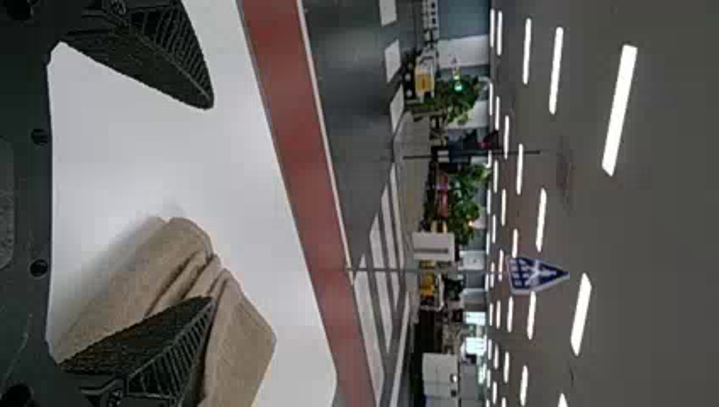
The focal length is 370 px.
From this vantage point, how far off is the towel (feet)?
1.1

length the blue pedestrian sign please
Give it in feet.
1.6

